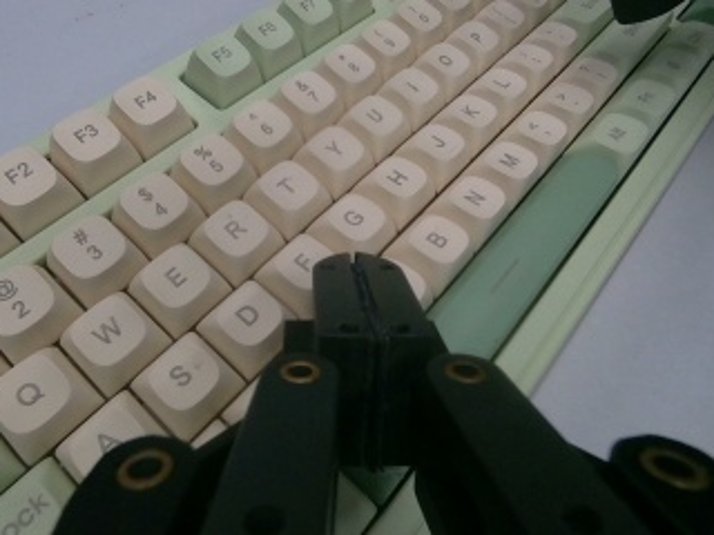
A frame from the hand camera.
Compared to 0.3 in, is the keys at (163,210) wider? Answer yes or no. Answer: yes
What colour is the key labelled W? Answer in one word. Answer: Cream
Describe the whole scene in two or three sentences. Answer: A black gripper with its jaws closed is positioned over a computer keyboard. The keyboard has cream letter keys, with a green frame and some green keys, including the space bar. It sits on a plain, pale bluish-grey surface.
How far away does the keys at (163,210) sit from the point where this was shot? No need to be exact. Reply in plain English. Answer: The keys at (163,210) appears at a camera distance of 5 in.
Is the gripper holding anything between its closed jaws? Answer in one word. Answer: No
